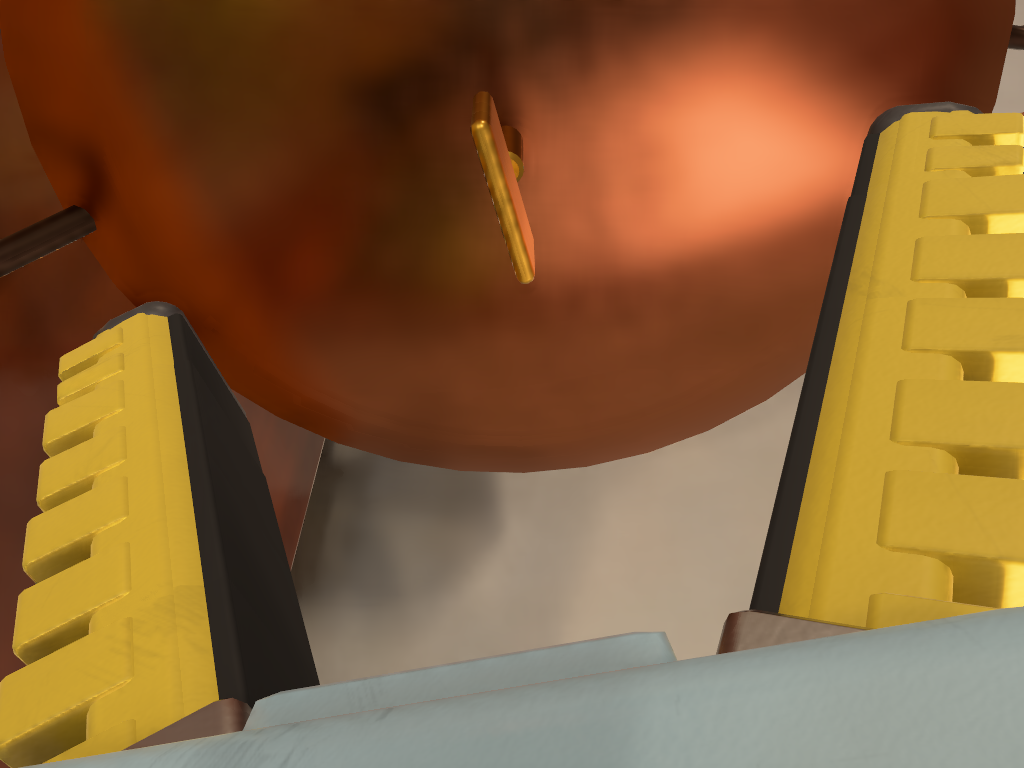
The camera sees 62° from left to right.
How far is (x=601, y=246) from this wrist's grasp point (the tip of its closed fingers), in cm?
7.5

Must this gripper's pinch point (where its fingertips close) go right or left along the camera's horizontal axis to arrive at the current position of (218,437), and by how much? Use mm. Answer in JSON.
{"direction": "left", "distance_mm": 42}

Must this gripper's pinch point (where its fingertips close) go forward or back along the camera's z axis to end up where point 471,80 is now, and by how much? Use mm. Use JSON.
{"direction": "forward", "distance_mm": 45}

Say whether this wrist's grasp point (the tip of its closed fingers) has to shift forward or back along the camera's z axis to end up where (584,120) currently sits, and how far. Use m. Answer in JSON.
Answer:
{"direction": "forward", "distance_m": 0.050}

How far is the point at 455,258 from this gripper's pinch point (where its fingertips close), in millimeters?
75

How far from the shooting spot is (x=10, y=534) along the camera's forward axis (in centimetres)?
23.9

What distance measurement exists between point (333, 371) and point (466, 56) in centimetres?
9.2

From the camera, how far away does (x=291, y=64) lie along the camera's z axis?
182 millimetres

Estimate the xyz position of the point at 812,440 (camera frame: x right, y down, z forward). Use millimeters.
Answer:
(28, 5, 79)

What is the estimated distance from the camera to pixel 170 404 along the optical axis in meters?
0.12

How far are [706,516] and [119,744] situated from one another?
440 mm

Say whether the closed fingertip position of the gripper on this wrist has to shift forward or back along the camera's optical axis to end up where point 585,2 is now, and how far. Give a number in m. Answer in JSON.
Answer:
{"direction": "forward", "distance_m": 0.035}

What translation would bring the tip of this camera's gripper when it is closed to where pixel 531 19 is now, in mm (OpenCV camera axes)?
(3, -59, 37)

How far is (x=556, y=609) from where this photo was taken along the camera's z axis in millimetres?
457

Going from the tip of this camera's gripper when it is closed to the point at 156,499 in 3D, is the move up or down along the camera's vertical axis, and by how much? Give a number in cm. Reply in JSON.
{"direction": "down", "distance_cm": 2.9}

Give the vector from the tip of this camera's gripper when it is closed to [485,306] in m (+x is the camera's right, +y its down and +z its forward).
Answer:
(-0.008, -0.004, 0.080)

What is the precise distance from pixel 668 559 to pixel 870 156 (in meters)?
0.38

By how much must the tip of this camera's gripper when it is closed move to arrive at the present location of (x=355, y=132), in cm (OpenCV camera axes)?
(-3.6, -4.1, 5.2)

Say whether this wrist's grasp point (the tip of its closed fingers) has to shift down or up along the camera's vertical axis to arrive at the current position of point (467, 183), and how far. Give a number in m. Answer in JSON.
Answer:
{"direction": "up", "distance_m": 0.031}

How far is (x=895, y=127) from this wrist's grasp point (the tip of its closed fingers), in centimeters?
5.9
